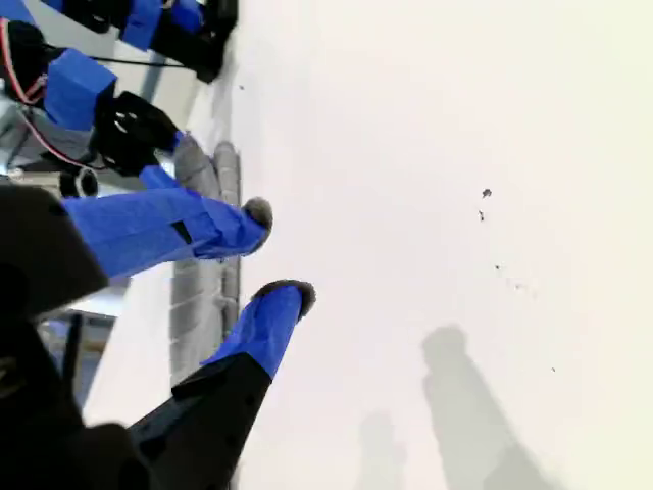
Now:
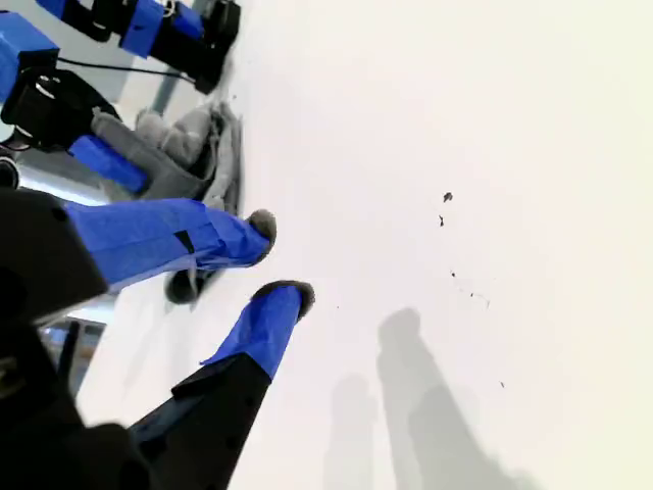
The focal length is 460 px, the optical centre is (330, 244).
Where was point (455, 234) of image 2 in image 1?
[497, 228]
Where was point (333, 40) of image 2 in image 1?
[347, 33]
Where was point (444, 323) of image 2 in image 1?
[490, 313]
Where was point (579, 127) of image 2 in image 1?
[619, 127]
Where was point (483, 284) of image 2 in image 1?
[528, 276]
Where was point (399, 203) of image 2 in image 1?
[434, 198]
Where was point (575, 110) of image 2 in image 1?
[615, 111]
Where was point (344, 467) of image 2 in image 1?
[393, 449]
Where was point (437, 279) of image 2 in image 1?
[479, 271]
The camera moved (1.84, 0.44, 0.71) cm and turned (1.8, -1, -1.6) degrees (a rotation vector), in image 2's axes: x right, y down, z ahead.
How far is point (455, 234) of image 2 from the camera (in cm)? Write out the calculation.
In image 1: (497, 228)
Lens distortion: small
Without the rotation = (497, 228) rotated by (-1.8, 1, 1.6) degrees = (506, 247)
Parallax in x = 506 - 455 = 51 px
Pixels from centre = 506 - 330 = 176 px
Depth = (focal length * move right - pixels from centre * move ahead) / parallax = (460 * 1.84 - 176 * 0.71) / 51 = (846.4 - 124.96) / 51 = 721.44 / 51 = 14.1 cm
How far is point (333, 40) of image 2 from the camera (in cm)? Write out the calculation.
In image 1: (347, 33)
Lens distortion: small
Without the rotation = (347, 33) rotated by (-1.8, 1, 1.6) degrees = (360, 51)
Parallax in x = 360 - 333 = 27 px
Pixels from centre = 360 - 330 = 30 px
Depth = (focal length * move right - pixels from centre * move ahead) / parallax = (460 * 1.84 - 30 * 0.71) / 27 = (846.4 - 21.3) / 27 = 825.1 / 27 = 30.6 cm
